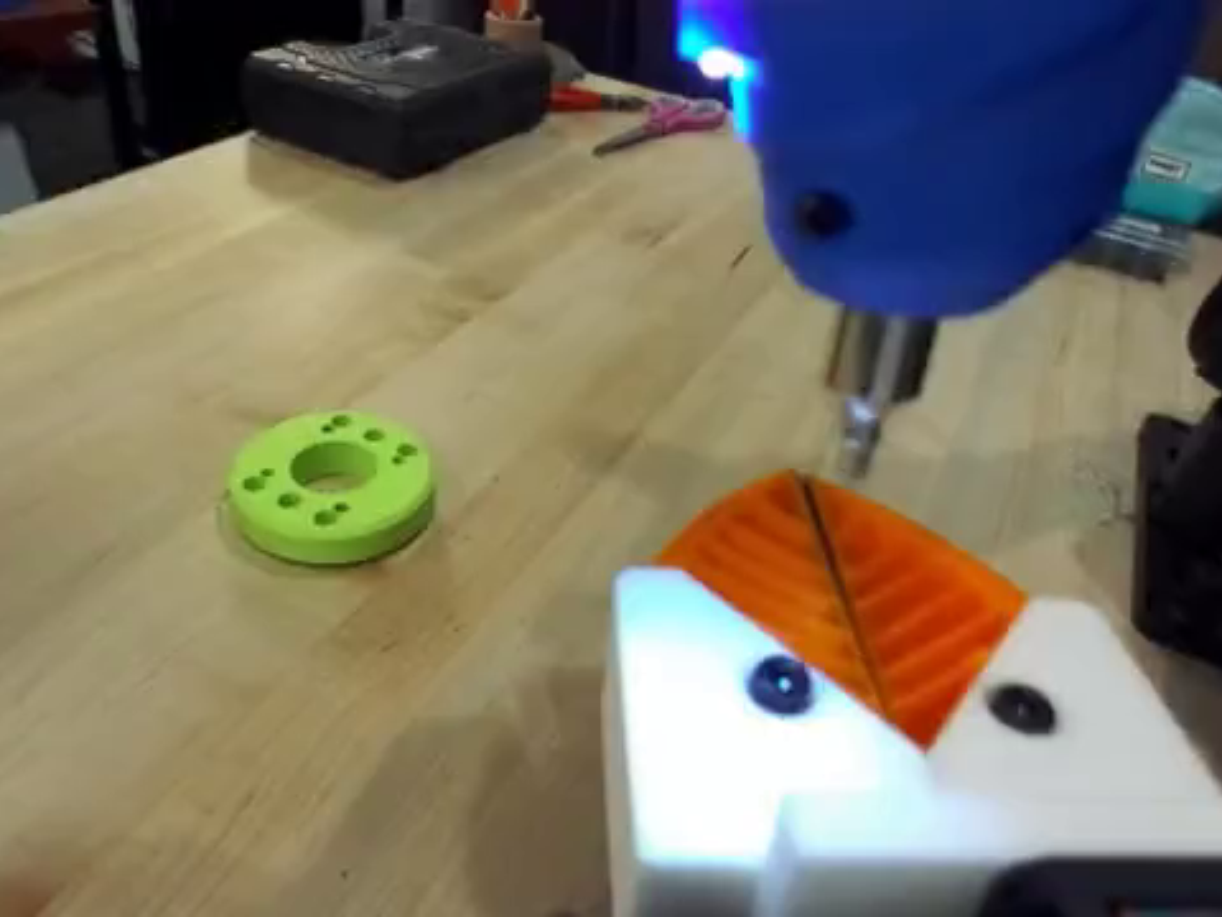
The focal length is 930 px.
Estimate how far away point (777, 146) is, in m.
0.09
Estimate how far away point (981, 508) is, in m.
0.47
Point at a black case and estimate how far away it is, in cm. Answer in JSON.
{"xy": [390, 103], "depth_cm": 68.9}
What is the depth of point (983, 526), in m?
0.46
